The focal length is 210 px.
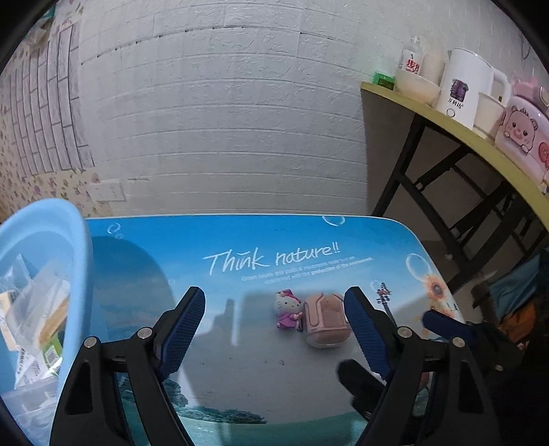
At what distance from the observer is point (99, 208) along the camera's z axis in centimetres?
68.0

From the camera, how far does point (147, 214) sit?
2.422 ft

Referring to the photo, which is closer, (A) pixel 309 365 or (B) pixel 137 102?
(A) pixel 309 365

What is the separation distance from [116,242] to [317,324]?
243mm

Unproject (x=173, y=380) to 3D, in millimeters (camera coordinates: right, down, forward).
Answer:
(-78, 114, 120)

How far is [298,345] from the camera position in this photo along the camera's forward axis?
0.16m

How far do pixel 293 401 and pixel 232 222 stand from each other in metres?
0.21

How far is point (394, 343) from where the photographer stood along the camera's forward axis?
0.212 ft

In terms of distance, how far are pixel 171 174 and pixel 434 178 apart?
0.81m

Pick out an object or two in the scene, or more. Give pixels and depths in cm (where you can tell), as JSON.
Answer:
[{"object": "white brick wall", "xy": [223, 103], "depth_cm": 49.2}, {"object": "yellow-topped shelf", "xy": [446, 120]}, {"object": "light-blue basin", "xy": [51, 240]}, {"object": "pink rounded case", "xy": [326, 321], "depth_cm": 15.0}, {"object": "white kettle", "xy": [463, 89]}, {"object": "table", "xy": [240, 240], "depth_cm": 23.7}]

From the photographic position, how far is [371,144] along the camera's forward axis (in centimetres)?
60.7

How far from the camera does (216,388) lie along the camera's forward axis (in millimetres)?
122

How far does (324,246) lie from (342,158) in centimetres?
50.8

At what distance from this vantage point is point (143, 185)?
2.112 ft

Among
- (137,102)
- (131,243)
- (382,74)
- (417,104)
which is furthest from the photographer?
(137,102)

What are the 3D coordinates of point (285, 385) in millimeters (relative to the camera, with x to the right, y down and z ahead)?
(9, 118, 131)

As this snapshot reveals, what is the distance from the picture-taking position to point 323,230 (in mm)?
268

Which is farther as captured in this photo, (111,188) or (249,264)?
(111,188)
